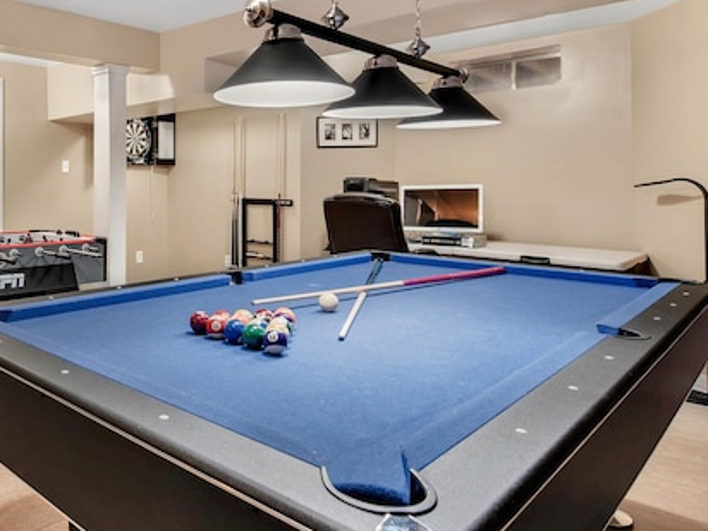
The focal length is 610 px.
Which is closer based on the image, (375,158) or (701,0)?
(701,0)

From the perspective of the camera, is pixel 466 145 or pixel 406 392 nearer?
pixel 406 392

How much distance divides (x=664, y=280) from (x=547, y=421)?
5.61 ft

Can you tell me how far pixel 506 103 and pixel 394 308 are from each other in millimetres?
3472

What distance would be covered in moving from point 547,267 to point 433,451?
1.95 m

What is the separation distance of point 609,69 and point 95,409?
4.37 m

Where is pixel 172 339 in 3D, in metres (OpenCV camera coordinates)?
(-0.44, 0.18, 1.42)

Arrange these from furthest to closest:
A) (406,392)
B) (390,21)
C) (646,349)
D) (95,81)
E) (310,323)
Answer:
(95,81) > (390,21) > (310,323) > (646,349) > (406,392)

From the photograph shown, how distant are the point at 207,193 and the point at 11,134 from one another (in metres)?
1.84

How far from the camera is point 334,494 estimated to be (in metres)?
0.68

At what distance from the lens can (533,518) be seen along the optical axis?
76cm

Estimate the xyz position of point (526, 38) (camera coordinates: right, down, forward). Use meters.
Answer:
(1.26, -1.68, 4.79)

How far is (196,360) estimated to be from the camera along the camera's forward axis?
1258 mm

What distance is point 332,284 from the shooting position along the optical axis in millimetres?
2289

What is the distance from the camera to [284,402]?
1.02 metres

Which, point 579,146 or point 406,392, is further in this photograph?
point 579,146

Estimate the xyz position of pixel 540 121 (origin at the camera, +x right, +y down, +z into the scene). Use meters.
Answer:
(1.36, -1.07, 4.78)

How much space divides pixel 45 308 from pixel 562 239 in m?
3.93

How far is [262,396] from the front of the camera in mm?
1049

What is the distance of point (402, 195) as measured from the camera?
16.7ft

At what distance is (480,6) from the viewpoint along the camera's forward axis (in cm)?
302

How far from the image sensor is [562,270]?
8.39 feet

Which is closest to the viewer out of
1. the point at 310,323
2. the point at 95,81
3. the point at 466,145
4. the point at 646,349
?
the point at 646,349
